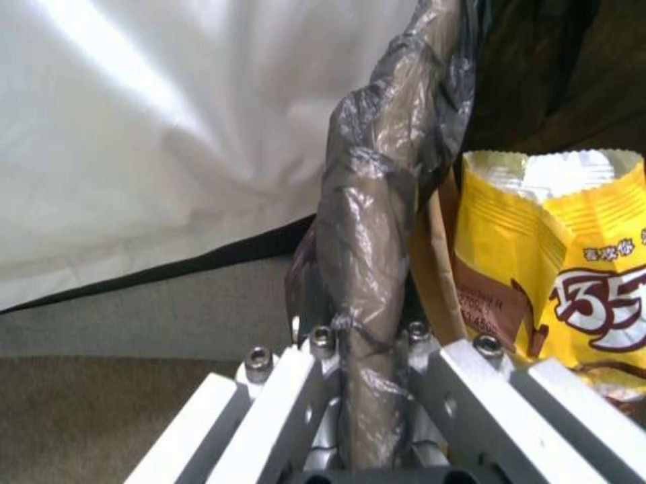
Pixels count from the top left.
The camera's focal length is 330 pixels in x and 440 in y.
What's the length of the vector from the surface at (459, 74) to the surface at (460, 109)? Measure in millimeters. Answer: 9 millimeters
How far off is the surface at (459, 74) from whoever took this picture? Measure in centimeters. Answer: 12.2 centimeters
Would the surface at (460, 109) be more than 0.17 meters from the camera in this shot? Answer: nope
